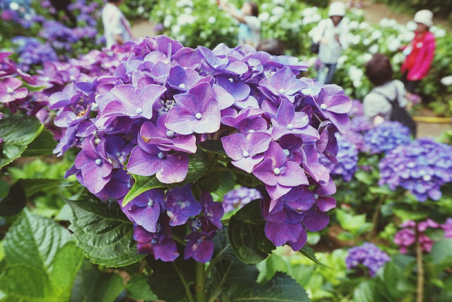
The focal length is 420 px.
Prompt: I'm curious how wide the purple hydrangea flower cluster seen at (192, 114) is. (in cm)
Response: roughly 18.4 cm

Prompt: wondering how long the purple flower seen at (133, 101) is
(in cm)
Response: roughly 4.1 cm

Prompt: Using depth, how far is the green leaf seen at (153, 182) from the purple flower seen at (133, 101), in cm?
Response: roughly 5.3 cm

